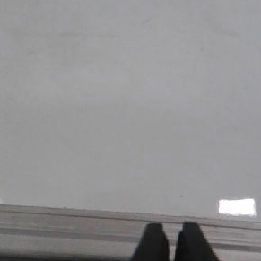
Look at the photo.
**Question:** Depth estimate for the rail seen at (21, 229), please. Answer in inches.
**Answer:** 7.3

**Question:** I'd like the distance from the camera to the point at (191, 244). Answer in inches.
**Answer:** 3.8

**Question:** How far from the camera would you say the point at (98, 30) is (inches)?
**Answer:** 7.6

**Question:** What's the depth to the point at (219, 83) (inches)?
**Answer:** 7.3

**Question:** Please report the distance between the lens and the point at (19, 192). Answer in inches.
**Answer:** 7.5

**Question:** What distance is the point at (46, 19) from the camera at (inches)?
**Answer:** 7.7

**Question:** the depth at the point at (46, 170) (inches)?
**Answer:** 7.4

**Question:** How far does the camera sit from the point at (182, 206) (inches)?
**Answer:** 7.1

